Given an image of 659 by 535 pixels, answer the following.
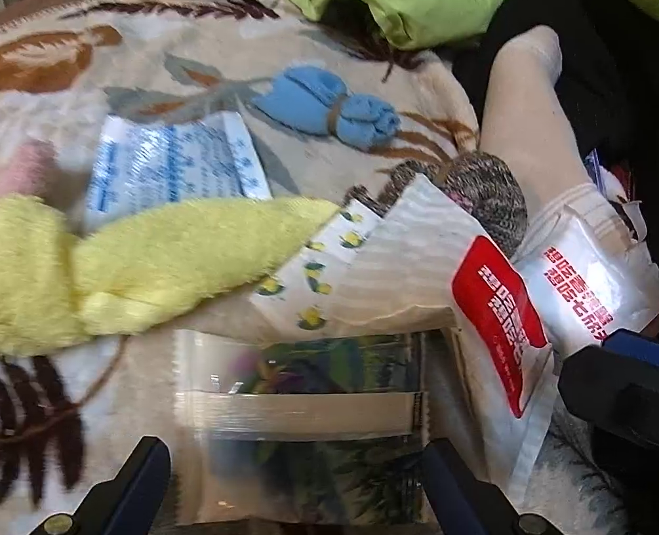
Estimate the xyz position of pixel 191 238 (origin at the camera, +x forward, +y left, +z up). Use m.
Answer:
(0.144, 0.051, 0.012)

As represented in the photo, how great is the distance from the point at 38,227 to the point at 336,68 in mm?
257

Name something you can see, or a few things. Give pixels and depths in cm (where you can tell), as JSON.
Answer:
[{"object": "clear packet", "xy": [301, 416]}, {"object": "pale yellow towel", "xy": [52, 278], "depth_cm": 10.7}, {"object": "sky-blue rolled cloth", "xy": [327, 105], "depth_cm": 22.1}, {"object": "leaf-patterned blanket", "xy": [39, 469], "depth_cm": 10.5}]

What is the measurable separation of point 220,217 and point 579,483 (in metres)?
0.21

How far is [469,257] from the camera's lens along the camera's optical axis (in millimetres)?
132

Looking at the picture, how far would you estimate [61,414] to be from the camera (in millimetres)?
119

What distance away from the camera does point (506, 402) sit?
0.13 meters

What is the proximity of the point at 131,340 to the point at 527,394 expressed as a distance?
0.512ft

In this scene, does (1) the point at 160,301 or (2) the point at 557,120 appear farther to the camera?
(2) the point at 557,120

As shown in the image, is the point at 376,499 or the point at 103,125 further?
the point at 103,125

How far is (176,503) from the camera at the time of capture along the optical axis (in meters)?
0.12

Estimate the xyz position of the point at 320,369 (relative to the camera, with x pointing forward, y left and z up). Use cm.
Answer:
(12.7, 0.3, -3.3)

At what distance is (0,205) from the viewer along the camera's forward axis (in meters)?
0.10

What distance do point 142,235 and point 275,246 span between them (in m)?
0.05

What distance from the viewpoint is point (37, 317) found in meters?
0.11

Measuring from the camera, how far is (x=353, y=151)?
24.0 centimetres

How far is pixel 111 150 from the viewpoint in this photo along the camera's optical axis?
0.17 m

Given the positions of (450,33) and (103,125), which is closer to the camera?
(103,125)
